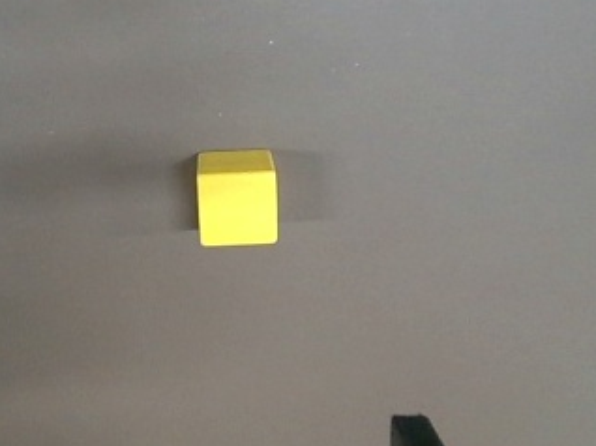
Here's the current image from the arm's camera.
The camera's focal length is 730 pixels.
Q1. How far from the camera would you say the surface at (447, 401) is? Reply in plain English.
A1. Close to 59.6 cm.

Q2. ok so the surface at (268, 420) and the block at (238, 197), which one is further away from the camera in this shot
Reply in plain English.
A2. The surface at (268, 420) is more distant.

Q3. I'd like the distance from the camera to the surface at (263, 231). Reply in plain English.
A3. Roughly 47.1 cm from the viewpoint.

